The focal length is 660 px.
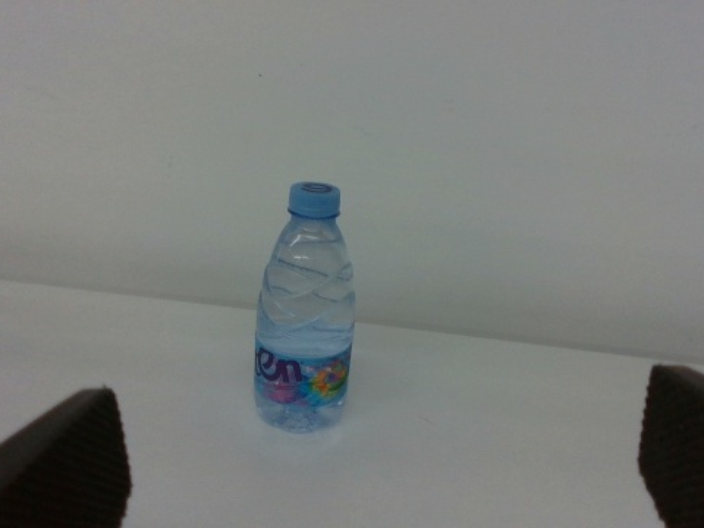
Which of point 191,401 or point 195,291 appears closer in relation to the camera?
point 191,401

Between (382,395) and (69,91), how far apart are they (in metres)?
0.39

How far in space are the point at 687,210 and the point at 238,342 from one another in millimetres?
422

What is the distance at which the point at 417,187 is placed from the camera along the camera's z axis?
0.62 m

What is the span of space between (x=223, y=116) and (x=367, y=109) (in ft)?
0.43

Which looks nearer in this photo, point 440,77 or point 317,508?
point 317,508

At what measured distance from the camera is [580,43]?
0.56 m

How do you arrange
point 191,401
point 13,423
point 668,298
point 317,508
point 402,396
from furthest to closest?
point 668,298 > point 402,396 > point 191,401 > point 13,423 > point 317,508

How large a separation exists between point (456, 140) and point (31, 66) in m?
0.39

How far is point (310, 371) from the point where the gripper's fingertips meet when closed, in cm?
29.9

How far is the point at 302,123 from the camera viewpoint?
1.973 ft

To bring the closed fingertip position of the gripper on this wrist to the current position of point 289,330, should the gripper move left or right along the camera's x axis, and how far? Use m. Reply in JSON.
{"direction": "left", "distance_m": 0.045}

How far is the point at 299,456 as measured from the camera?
1.396 feet

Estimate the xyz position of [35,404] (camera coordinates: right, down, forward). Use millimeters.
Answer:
(-213, 95, 449)

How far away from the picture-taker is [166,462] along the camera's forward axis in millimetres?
407

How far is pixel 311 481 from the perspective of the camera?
1.326 feet

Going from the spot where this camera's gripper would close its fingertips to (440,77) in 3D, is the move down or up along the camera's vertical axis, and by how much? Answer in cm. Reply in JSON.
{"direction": "up", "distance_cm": 19.5}

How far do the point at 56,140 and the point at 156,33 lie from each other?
143mm

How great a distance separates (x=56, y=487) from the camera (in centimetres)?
9.8

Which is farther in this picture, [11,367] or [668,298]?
[668,298]

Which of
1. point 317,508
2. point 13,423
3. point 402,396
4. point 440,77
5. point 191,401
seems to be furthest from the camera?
point 440,77

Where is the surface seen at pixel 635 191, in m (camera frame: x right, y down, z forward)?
(0.259, -0.066, 0.607)

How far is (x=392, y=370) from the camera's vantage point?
1.764ft

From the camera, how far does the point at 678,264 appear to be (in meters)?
0.63

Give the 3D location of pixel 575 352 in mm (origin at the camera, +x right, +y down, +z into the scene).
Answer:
(205, 81, 608)

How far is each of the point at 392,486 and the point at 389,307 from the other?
0.894 feet

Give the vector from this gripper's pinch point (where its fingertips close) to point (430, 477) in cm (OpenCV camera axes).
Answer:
(4.3, 10.3, 30.3)
